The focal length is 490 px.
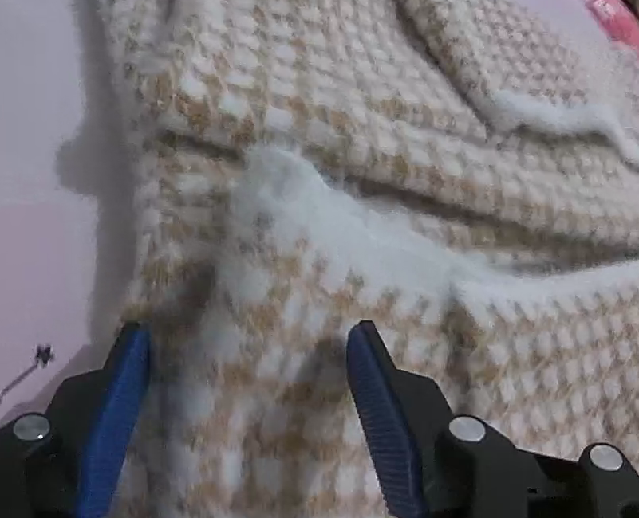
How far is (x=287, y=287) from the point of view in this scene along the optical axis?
11.1 cm

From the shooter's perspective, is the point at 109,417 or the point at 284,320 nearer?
the point at 109,417

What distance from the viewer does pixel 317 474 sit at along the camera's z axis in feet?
0.363

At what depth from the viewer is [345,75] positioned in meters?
0.166

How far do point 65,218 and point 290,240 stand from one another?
69mm

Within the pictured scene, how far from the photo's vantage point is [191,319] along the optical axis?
11.1cm

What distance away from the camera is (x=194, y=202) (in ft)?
0.409

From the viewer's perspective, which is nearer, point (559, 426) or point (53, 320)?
point (53, 320)

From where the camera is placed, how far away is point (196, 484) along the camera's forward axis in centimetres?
9.3

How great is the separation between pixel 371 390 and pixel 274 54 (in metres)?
0.112

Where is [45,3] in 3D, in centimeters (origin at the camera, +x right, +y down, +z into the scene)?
(-11.2, -10.7, 16.2)

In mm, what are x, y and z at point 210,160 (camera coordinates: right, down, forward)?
(-30, -27, 131)

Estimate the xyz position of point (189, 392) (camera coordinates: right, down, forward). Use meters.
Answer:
(-0.027, 0.029, 0.101)

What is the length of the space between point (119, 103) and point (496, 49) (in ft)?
0.601

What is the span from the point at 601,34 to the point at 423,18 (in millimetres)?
362

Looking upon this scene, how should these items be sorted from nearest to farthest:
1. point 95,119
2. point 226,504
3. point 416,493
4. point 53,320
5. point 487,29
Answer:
point 416,493 < point 226,504 < point 53,320 < point 95,119 < point 487,29

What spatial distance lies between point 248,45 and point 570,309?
0.481ft

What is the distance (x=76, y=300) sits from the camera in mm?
120

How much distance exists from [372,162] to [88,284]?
0.295ft

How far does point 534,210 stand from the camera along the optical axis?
17.1 cm

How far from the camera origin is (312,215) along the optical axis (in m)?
0.118

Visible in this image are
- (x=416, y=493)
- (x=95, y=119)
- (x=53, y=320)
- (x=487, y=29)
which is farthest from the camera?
(x=487, y=29)

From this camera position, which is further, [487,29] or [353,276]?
[487,29]
